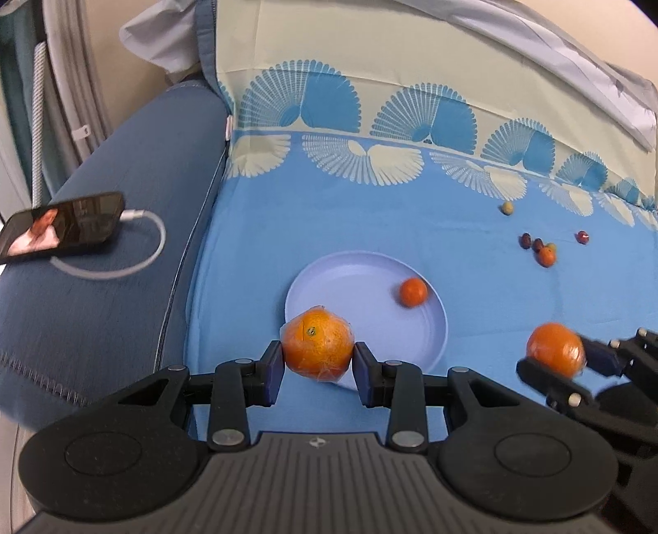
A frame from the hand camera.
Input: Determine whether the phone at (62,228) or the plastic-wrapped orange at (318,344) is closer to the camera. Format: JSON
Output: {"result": "plastic-wrapped orange"}
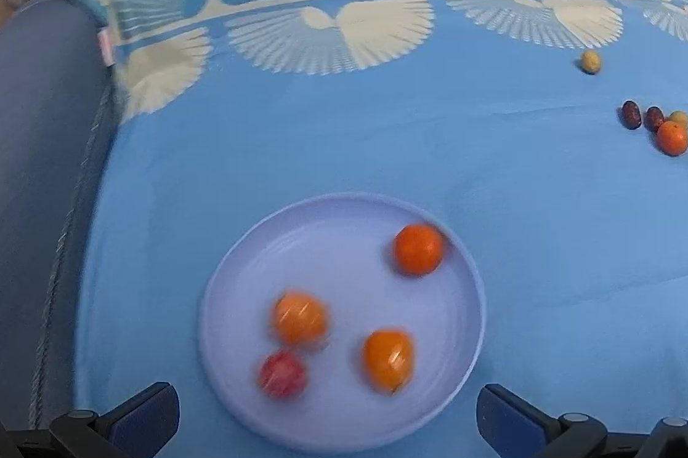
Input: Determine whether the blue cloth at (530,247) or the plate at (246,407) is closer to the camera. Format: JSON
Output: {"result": "plate"}
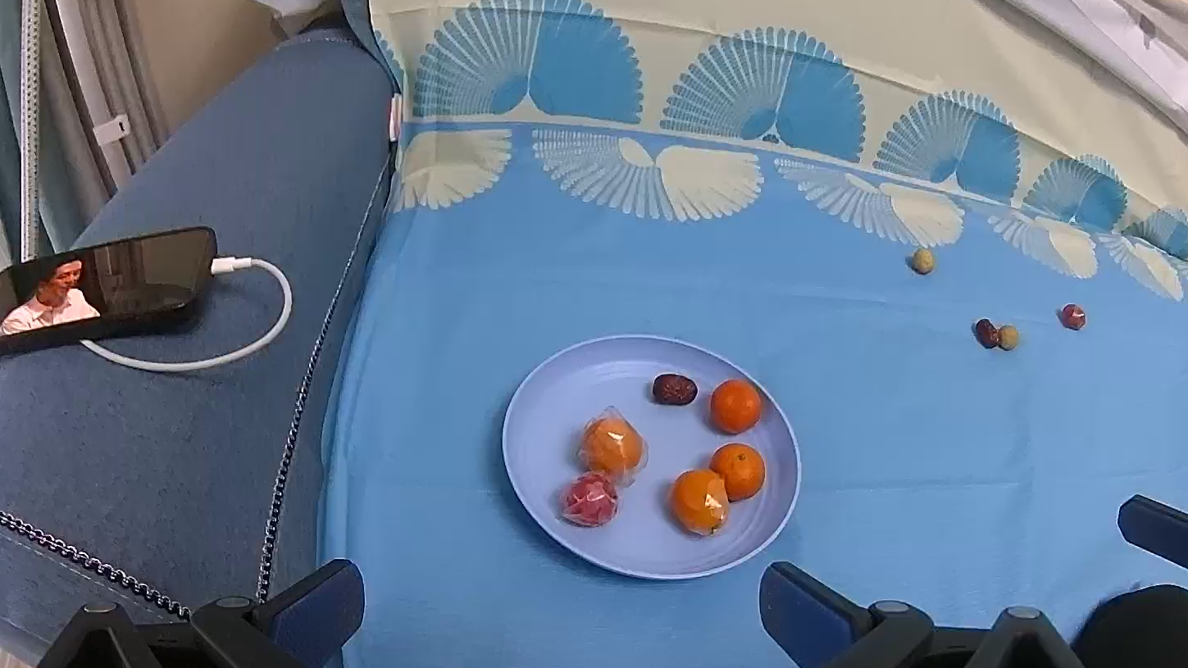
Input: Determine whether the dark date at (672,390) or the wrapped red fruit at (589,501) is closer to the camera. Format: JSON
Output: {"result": "wrapped red fruit"}
